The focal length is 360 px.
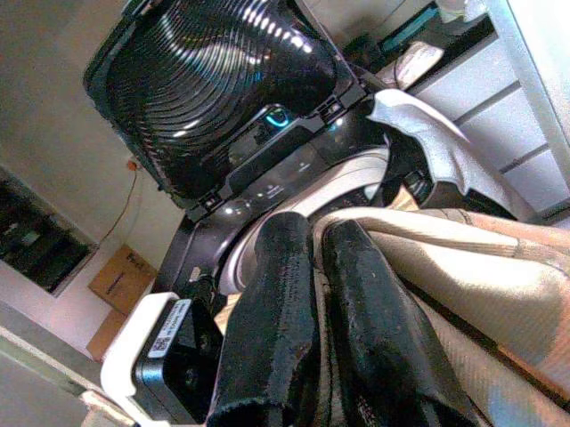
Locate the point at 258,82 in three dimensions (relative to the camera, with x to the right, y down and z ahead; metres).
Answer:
(-0.047, -0.236, 0.672)

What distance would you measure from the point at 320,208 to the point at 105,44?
0.58m

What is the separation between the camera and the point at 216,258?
761 mm

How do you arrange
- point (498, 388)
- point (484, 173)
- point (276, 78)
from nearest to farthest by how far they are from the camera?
point (498, 388), point (484, 173), point (276, 78)

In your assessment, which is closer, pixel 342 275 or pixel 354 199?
pixel 342 275

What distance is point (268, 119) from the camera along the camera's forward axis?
0.70 meters

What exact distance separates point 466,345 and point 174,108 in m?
0.73

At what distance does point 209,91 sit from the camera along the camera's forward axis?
0.69 metres

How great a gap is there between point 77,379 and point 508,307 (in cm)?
59.8

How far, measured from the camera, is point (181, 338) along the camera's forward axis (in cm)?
13.4

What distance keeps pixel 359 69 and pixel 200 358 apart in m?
0.67

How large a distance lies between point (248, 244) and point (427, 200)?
1.558ft

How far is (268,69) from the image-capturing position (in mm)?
662

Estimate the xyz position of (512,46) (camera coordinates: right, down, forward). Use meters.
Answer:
(0.169, -0.120, 0.264)

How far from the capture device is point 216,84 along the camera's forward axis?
686 millimetres

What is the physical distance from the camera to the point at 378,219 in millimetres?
99

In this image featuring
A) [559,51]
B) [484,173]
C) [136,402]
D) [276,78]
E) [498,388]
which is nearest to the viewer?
[498,388]

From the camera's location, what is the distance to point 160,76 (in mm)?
714

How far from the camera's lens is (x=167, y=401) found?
5.11 inches

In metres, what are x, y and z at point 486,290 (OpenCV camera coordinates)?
(0.046, 0.019, 0.082)

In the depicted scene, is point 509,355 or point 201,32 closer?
point 509,355

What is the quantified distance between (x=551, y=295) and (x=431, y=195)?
339 millimetres

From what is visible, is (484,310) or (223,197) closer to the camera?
(484,310)
